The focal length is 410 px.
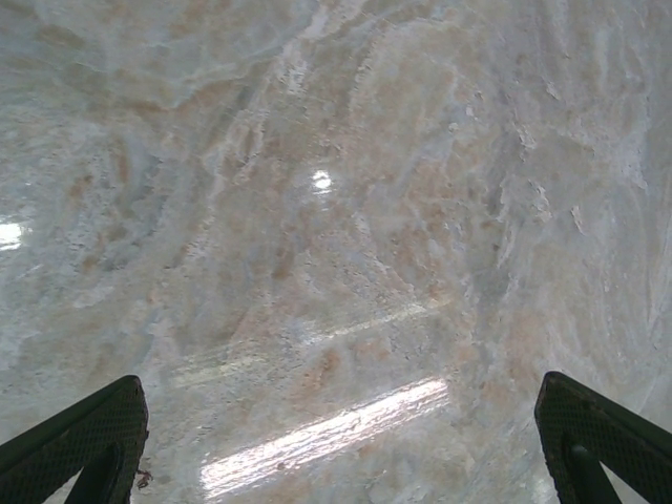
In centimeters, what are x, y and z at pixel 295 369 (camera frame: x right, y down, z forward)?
(-2.1, 6.2, 22.4)

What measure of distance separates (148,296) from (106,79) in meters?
0.099

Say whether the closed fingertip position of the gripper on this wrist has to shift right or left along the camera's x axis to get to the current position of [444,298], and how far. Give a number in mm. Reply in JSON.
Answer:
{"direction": "right", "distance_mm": 68}

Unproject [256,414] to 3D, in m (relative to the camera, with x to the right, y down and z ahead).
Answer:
(-0.041, 0.084, 0.218)

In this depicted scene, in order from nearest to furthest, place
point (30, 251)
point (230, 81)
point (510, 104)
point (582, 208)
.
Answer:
point (30, 251) < point (230, 81) < point (510, 104) < point (582, 208)

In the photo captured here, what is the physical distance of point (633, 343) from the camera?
13.27 inches

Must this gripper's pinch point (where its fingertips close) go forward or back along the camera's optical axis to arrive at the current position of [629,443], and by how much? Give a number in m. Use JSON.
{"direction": "back", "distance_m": 0.030}

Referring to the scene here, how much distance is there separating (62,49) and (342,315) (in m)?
0.180

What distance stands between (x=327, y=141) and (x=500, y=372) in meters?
0.194

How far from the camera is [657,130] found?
0.326 meters

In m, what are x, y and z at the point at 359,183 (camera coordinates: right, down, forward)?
(0.014, -0.040, 0.230)

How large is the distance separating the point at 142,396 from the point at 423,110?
0.212 m

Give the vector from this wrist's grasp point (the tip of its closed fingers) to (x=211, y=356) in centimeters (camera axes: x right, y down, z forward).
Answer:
(-6.4, 1.8, 11.1)

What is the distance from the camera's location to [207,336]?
0.205 m

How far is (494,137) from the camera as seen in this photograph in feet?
0.863

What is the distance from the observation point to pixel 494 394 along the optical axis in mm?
282

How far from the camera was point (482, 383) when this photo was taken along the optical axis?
27.7 centimetres

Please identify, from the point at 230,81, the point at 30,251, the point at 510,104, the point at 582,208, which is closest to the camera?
the point at 30,251

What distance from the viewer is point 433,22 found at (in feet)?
0.785

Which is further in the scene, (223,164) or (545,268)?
(545,268)

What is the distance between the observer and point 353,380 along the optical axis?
0.783 feet

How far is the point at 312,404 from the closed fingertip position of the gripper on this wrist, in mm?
144

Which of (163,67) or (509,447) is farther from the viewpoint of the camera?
(509,447)

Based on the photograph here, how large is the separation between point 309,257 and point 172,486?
0.441 feet

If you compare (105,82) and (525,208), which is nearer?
(105,82)

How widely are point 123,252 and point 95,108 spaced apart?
6.4cm

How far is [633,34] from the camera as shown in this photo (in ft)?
1.003
